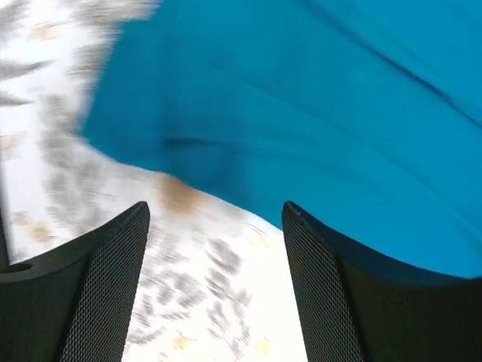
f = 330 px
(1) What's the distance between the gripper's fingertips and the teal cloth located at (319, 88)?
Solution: About 0.116 meters
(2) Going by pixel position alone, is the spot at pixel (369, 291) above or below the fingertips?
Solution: Below
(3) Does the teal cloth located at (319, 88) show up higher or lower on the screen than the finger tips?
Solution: Higher
